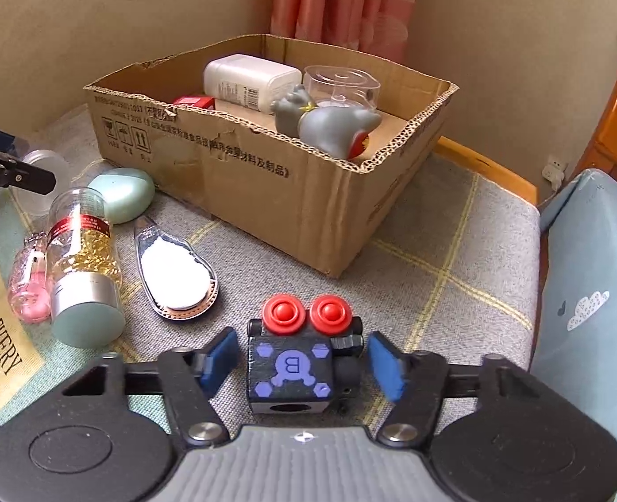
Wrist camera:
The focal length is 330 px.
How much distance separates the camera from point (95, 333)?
It's roughly 13.5 cm from the lens.
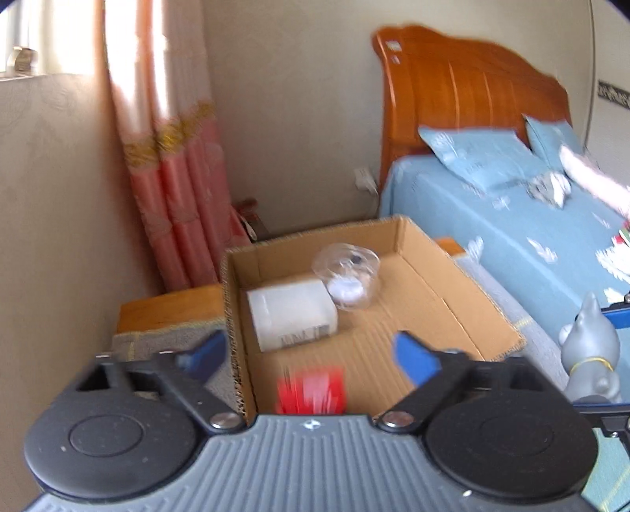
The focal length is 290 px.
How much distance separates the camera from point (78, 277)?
It's roughly 29.3 cm from the lens.
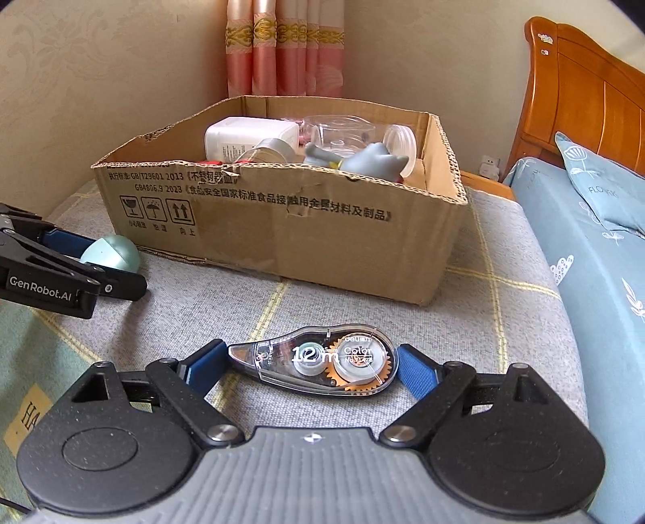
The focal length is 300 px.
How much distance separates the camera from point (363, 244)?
It's roughly 15.8 cm from the lens.
